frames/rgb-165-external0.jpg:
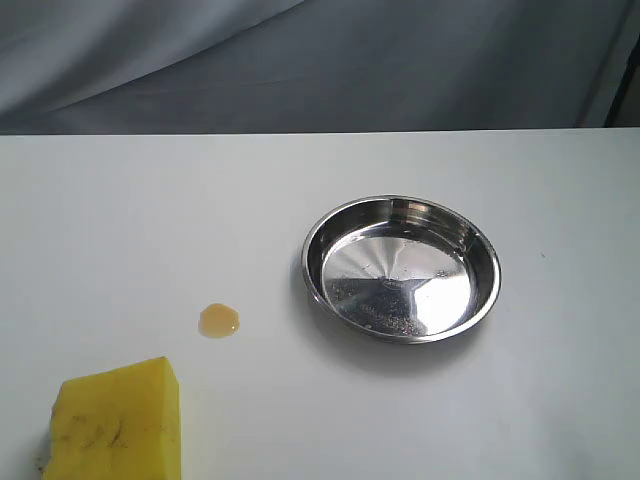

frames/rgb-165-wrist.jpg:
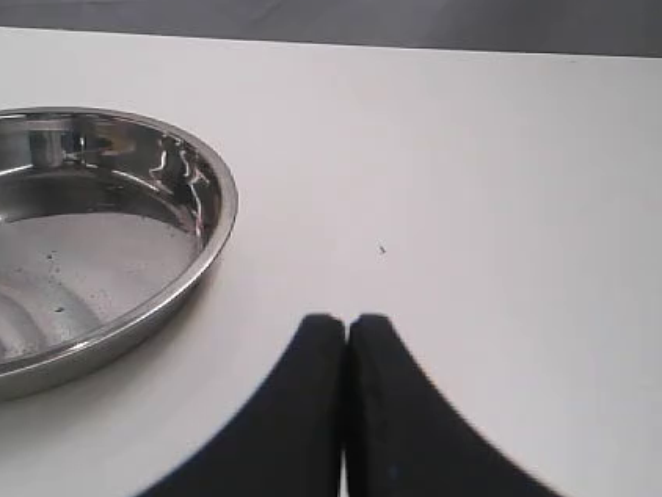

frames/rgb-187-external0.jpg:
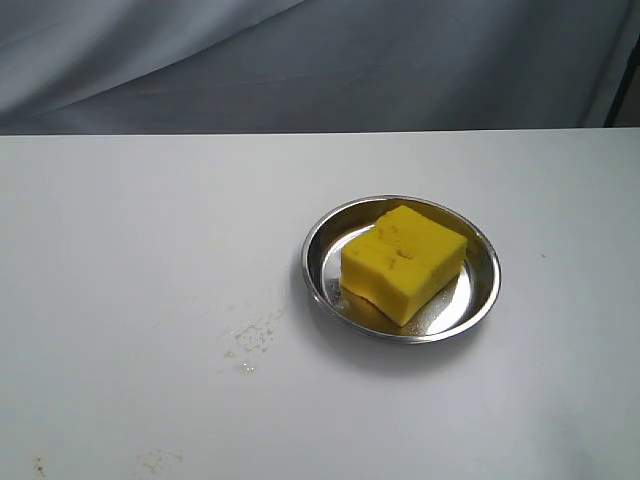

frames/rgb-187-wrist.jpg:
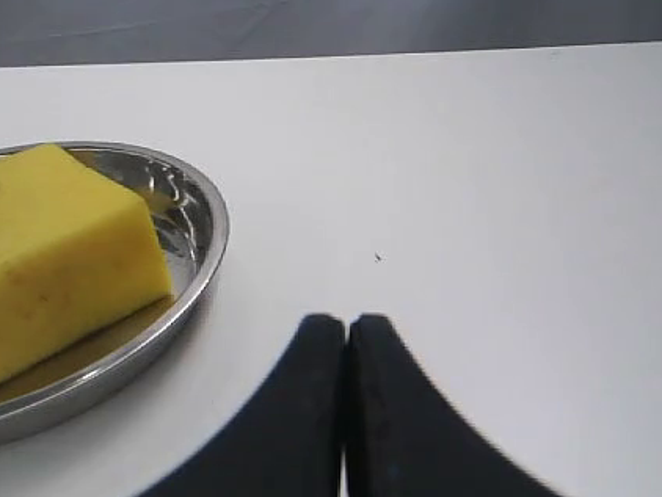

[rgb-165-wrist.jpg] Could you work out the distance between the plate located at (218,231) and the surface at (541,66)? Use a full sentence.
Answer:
The surface at (541,66) lies at a distance from the plate located at (218,231) of about 14.6 inches.
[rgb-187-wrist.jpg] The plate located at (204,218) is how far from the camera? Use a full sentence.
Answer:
The plate located at (204,218) sits 16.6 inches from the camera.
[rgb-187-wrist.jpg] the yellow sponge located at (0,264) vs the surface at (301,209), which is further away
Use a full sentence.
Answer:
Of the yellow sponge located at (0,264) and the surface at (301,209), the one sitting further away is the surface at (301,209).
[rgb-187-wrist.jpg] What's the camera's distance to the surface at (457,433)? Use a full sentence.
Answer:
The surface at (457,433) appears at a camera distance of 3.3 inches.
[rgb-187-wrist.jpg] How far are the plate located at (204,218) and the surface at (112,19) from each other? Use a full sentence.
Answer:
The real-world distance between the plate located at (204,218) and the surface at (112,19) is approximately 33.0 inches.
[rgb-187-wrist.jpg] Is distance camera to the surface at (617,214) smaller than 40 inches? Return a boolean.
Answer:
True
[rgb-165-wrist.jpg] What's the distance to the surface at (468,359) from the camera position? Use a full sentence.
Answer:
The camera sees the surface at (468,359) at a depth of 14.6 inches.
